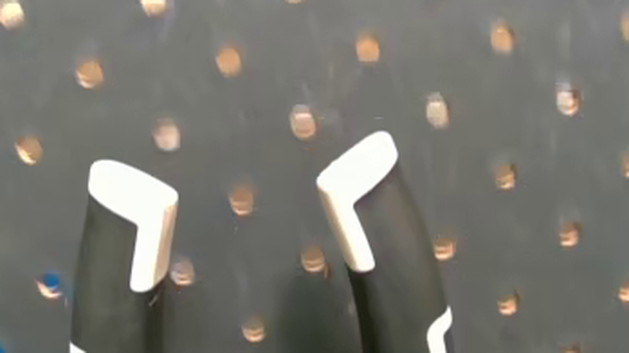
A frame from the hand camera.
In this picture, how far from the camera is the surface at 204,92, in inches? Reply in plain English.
Roughly 4.3 in from the viewpoint.
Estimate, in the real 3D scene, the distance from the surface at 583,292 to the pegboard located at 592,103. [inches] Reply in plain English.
Straight line: 1.5 in.
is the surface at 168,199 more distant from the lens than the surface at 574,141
no
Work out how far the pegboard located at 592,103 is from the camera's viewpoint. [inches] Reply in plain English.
4.8 in.
